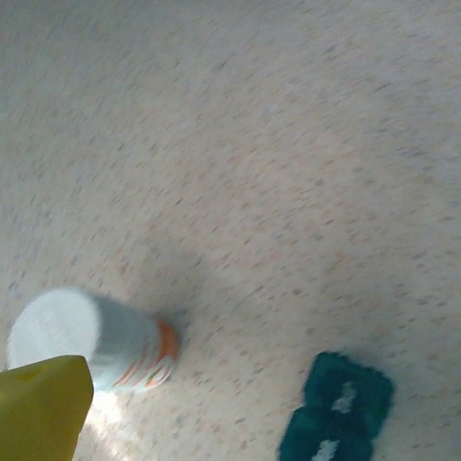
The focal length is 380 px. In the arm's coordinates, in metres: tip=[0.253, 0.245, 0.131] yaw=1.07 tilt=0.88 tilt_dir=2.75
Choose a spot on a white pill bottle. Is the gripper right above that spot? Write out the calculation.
White pill bottle: pixel (94, 340)
Spot straight below the gripper: (303, 386)
Offset right in the picture ≈ -0.078 m
Offset up in the picture ≈ 0.017 m
Picture right, in the arm's axes = (cos(yaw), sin(yaw)) = (cos(1.07), sin(1.07)) = (0.480, 0.877)
Picture up, in the arm's axes = (-sin(yaw), cos(yaw)) = (-0.877, 0.480)
Move = offset right × picture right + offset up × picture up = -0.078 × (0.480, 0.877) + 0.017 × (-0.877, 0.480) = (-0.052, -0.060) m
Target = tip + move = (0.253, 0.245) + (-0.052, -0.060) = (0.201, 0.185) m
Length of the move = √((-0.052)² + (-0.060)²) = 0.079 m
Lined up (within 0.02 m)? 0.079 ≥ 0.02, so no
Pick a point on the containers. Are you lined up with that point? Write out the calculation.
Containers: pixel (338, 415)
Spot straight below the gripper: (303, 386)
Offset right in the picture ≈ 0.016 m
Offset up in the picture ≈ -0.013 m
Picture right, in the arm's axes = (cos(yaw), sin(yaw)) = (cos(1.07), sin(1.07)) = (0.480, 0.877)
Picture up, in the arm's axes = (-sin(yaw), cos(yaw)) = (-0.877, 0.480)
Move = offset right × picture right + offset up × picture up = 0.016 × (0.480, 0.877) + (-0.013) × (-0.877, 0.480) = (0.019, 0.008) m
Target = tip + move = (0.253, 0.245) + (0.019, 0.008) = (0.272, 0.253) m
Length of the move = √(0.019² + 0.008²) = 0.021 m
Lined up (within 0.02 m)? 0.021 ≥ 0.02, so no
